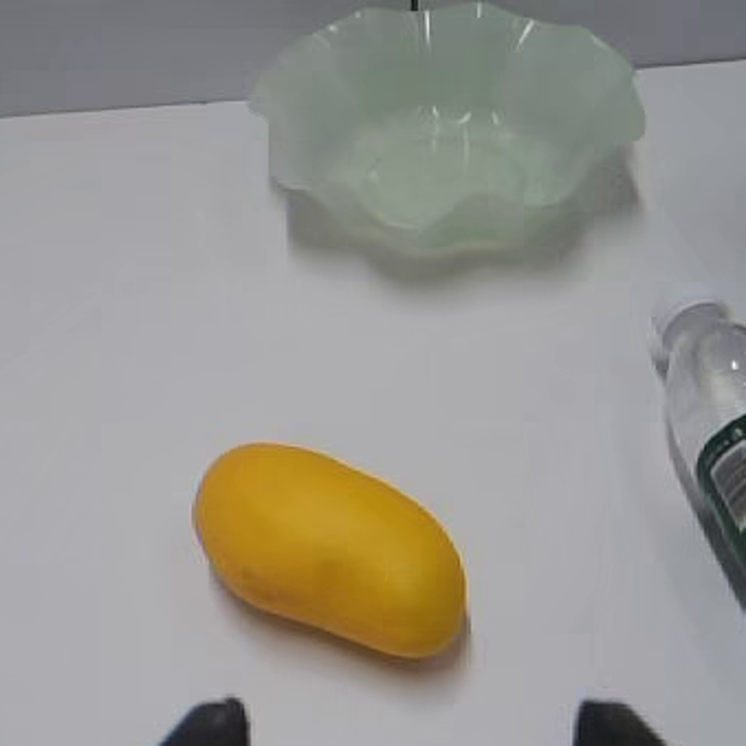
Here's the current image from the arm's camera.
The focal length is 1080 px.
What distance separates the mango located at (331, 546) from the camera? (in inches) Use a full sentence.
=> The mango located at (331, 546) sits 15.4 in from the camera.
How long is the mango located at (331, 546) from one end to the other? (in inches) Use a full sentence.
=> Based on the photo, the length of the mango located at (331, 546) is estimated at 4.5 in.
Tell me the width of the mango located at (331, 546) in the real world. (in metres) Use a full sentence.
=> The mango located at (331, 546) is roughly 0.065 m across.
